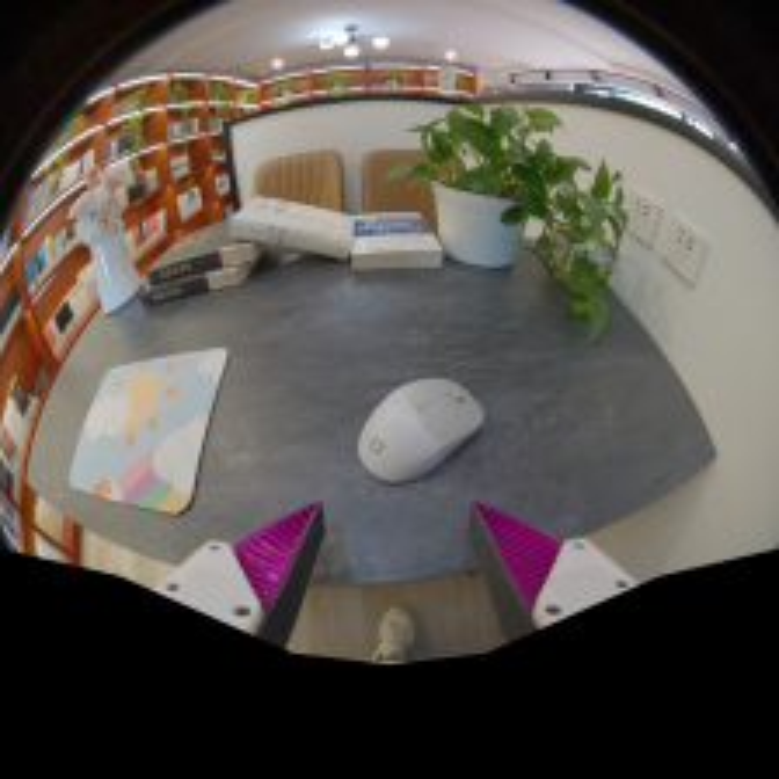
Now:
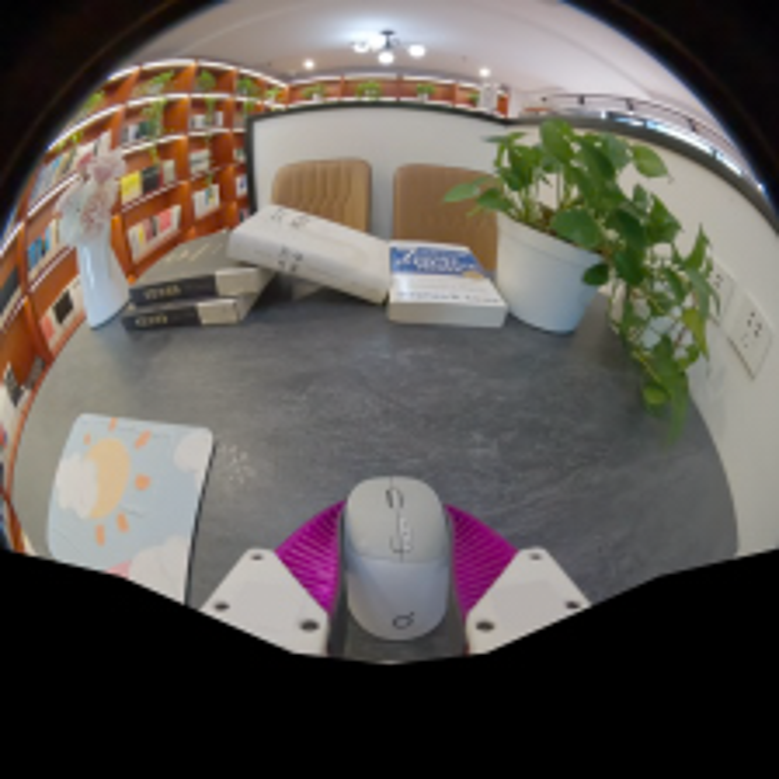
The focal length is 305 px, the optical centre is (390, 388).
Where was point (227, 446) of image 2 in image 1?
[235, 358]
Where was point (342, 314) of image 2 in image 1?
[318, 269]
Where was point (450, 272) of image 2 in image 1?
[401, 232]
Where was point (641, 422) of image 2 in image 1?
[568, 325]
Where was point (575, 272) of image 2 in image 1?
[494, 217]
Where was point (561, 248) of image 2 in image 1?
[479, 200]
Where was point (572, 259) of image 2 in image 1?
[488, 206]
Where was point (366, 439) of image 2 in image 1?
[334, 338]
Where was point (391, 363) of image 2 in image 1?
[353, 294]
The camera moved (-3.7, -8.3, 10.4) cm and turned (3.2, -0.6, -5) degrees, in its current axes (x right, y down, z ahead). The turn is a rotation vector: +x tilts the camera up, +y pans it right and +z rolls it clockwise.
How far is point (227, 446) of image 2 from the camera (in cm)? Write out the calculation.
In image 1: (235, 358)
Lens distortion: too large to triangulate
Depth by eye: about 22.3 cm
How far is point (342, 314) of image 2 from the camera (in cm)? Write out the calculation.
In image 1: (318, 269)
Lens distortion: too large to triangulate
Depth by eye: about 35.7 cm
